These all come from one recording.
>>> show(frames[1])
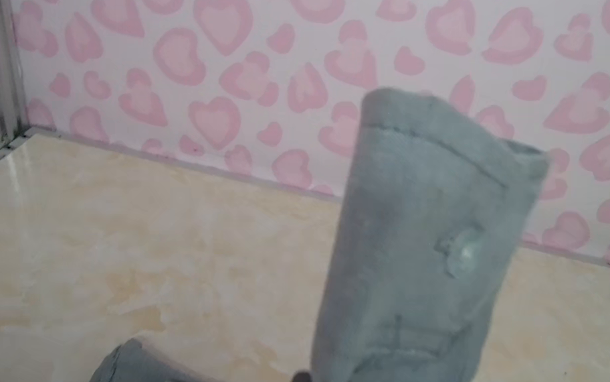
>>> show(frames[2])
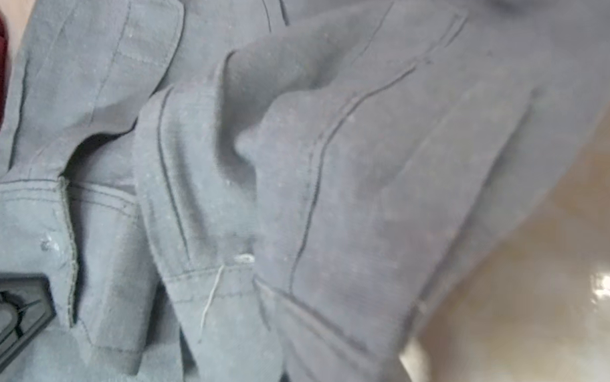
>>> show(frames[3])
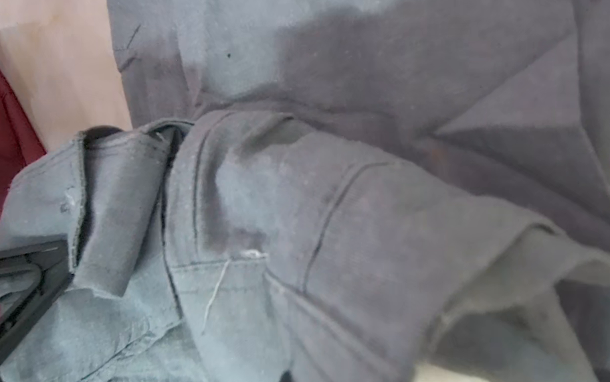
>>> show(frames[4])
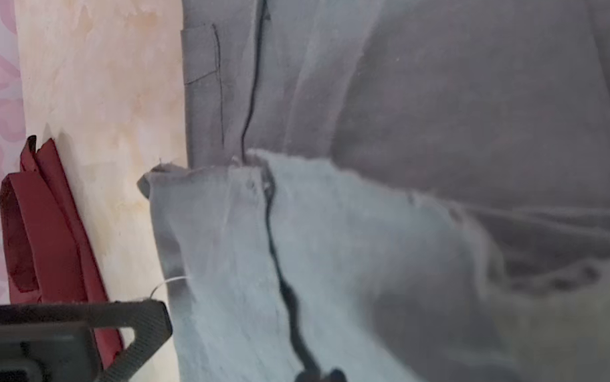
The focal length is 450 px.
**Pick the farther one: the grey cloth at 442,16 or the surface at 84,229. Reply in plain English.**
the surface at 84,229

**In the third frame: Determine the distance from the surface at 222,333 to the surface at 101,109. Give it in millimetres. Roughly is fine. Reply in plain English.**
Around 230 millimetres.

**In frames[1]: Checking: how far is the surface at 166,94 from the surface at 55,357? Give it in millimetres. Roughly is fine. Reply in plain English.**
I get 325 millimetres.

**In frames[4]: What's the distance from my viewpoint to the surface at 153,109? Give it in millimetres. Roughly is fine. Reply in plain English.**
Roughly 310 millimetres from the viewpoint.

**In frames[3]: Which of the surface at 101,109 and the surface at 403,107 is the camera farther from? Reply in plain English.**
That's the surface at 101,109.

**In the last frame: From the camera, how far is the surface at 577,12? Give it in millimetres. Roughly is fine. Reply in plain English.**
I'd say 98 millimetres.

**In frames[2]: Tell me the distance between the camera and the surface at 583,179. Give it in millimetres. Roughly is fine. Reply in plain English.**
Looks like 141 millimetres.

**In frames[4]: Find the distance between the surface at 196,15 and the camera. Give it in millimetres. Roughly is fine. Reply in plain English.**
Somewhere near 229 millimetres.

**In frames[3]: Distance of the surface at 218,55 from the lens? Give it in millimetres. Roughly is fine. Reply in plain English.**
175 millimetres from the camera.

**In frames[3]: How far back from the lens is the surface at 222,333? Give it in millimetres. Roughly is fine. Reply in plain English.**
Roughly 135 millimetres from the viewpoint.

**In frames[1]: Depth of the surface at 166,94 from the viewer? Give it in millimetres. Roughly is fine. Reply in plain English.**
599 millimetres.

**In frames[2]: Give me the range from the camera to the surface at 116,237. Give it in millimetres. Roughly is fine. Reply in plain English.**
Looks like 160 millimetres.

